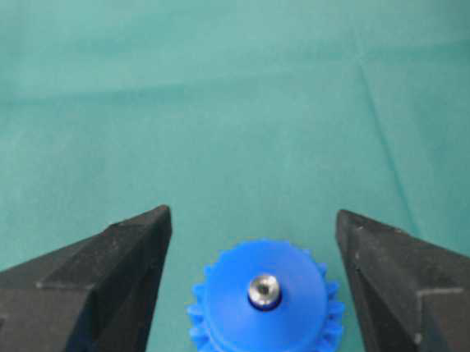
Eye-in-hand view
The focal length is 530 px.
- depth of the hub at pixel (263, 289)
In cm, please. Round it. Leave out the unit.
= 20
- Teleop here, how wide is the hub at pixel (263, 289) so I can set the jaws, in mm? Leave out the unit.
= 12
